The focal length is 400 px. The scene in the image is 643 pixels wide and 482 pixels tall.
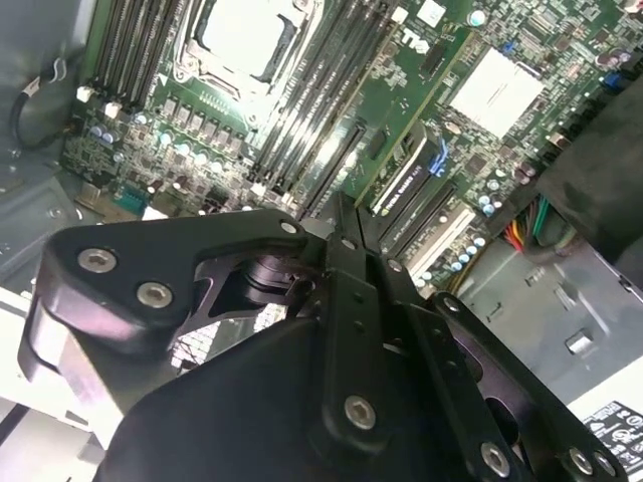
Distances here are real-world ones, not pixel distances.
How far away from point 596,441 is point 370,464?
0.063 meters

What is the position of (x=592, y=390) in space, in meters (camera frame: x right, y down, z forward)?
(0.133, 0.075, 0.193)

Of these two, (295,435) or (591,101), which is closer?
(295,435)

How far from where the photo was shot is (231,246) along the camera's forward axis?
9.9 centimetres

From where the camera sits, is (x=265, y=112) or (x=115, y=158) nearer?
(x=265, y=112)

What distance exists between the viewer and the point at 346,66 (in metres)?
0.259

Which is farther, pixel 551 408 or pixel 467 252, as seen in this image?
pixel 467 252

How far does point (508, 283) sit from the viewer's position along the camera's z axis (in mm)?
282

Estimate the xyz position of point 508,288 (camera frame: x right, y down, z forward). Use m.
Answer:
(0.133, 0.036, 0.280)

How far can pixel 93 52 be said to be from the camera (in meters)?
0.267

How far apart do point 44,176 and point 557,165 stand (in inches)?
13.19

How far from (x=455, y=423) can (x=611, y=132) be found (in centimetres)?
23.1

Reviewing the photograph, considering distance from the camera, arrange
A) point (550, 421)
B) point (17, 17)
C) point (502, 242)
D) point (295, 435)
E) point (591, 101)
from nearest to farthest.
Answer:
point (295, 435) → point (550, 421) → point (17, 17) → point (591, 101) → point (502, 242)

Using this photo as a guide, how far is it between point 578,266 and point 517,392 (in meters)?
0.172

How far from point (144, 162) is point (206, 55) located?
99 mm

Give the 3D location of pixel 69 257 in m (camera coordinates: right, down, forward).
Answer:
(-0.045, 0.004, 0.071)

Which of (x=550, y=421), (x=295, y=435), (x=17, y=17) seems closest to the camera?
(x=295, y=435)

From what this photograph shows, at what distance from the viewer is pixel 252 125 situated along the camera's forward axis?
11.24 inches

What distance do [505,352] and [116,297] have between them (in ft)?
0.327

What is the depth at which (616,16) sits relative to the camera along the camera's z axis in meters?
0.235

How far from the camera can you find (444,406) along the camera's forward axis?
7.5 cm

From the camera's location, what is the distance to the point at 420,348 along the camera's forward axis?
0.090 metres

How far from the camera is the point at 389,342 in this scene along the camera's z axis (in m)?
0.104
